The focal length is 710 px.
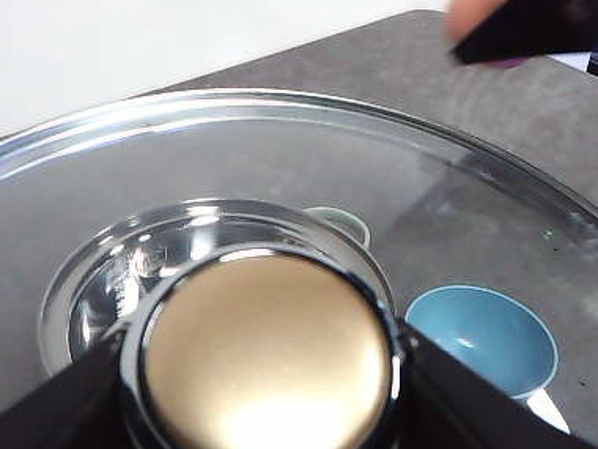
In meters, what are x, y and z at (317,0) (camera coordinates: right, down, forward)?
(0.029, -0.354, 1.122)

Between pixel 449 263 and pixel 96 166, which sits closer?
pixel 96 166

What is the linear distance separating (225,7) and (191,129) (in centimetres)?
82.4

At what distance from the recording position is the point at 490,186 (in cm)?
22.8

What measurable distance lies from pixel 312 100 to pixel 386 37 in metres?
0.97

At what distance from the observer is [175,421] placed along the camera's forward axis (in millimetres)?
96

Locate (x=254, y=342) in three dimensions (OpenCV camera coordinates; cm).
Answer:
(-0.7, 1.7, 10.5)

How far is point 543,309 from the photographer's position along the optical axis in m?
0.69

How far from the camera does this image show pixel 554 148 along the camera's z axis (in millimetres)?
908

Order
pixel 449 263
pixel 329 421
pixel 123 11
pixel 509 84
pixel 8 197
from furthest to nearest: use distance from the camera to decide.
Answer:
pixel 509 84 > pixel 123 11 > pixel 449 263 > pixel 8 197 > pixel 329 421

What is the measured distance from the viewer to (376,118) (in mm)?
245

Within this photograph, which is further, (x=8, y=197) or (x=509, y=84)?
(x=509, y=84)

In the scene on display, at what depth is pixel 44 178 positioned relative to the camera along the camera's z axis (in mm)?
224

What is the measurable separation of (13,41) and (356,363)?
0.85 m

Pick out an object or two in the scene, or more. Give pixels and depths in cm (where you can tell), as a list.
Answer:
- lid [568, 295]
- plate [480, 337]: 62.4 cm

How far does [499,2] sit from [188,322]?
37.6cm

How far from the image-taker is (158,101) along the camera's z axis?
0.769 feet

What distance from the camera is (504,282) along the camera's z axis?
0.71 meters
